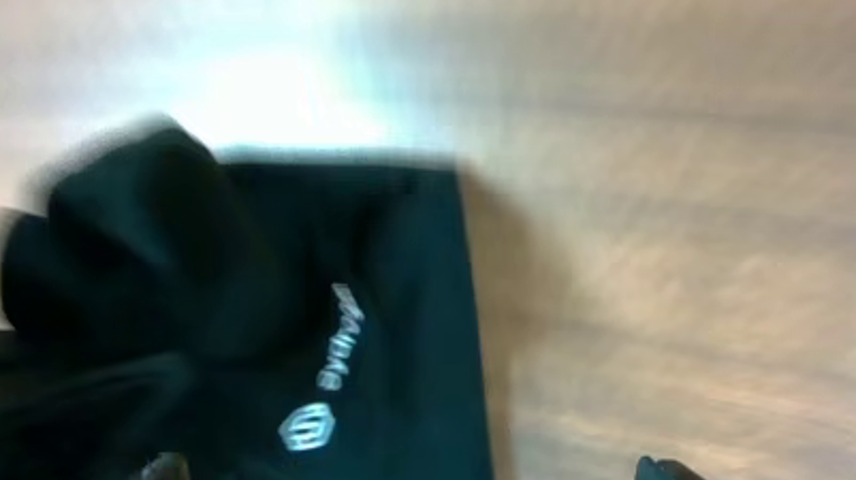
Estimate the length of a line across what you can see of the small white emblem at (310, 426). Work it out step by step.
True span ≈ 2.8 cm
Edge pixels: (283, 441), (332, 416)
Apparent span = sqrt((332 - 283)^2 + (441 - 416)^2) = 55 px
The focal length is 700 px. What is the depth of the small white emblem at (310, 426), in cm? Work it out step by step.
Distance = focal length * true span / apparent span = 700 * 2.8 / 55 = 35.6 cm
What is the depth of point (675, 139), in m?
0.311
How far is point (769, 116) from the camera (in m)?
0.296
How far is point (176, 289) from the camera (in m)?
0.237
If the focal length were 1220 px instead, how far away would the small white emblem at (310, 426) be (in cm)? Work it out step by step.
Distance = focal length * true span / apparent span = 1220 * 2.8 / 55 = 62.1 cm
